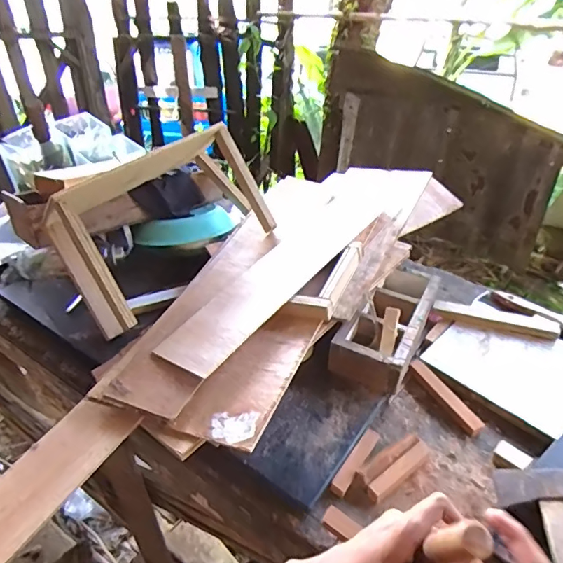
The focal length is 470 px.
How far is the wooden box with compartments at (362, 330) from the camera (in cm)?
76.2
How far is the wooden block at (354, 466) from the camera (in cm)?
61.2
